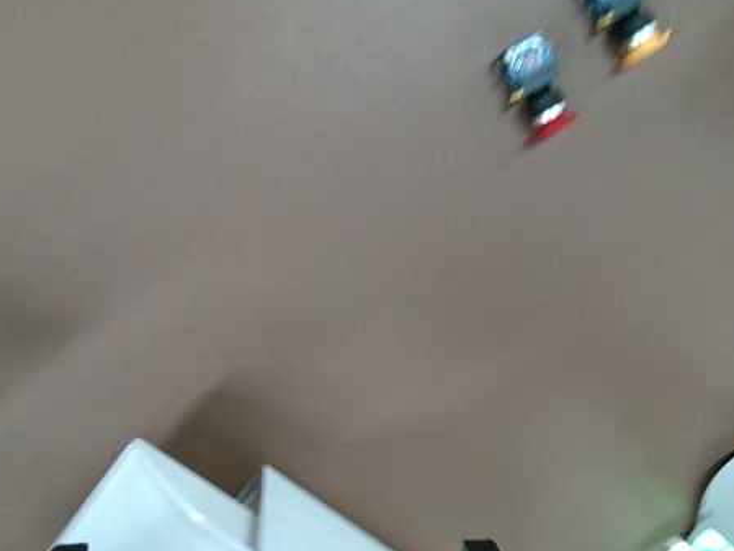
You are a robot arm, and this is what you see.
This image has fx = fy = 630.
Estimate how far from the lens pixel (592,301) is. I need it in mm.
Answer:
600 mm
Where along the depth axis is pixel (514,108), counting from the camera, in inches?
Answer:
22.1 in
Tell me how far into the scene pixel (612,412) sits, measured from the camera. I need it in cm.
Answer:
62.3 cm
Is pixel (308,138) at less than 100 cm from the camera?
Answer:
yes
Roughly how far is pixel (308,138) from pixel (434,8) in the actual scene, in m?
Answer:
0.146 m
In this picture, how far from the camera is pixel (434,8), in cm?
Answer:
53.9 cm
